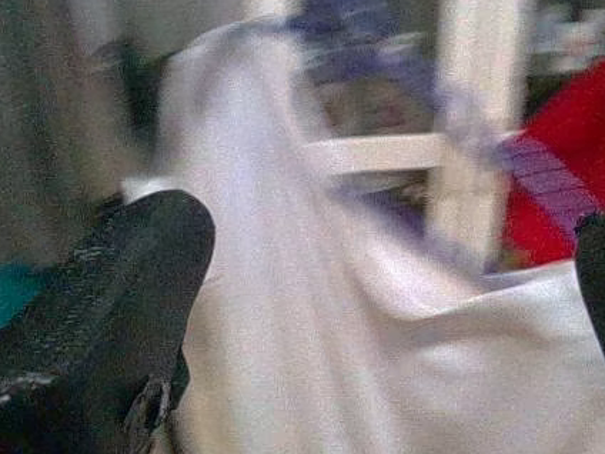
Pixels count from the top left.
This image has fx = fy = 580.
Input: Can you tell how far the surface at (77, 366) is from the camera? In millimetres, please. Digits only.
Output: 64
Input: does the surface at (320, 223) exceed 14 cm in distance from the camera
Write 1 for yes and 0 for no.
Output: 1
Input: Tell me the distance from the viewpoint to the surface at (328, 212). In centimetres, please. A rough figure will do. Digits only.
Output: 31
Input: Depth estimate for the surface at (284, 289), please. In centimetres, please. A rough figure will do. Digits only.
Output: 37
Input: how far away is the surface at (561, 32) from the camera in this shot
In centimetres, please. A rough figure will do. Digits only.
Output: 87
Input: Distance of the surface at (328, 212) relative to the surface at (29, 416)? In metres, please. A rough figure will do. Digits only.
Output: 0.26
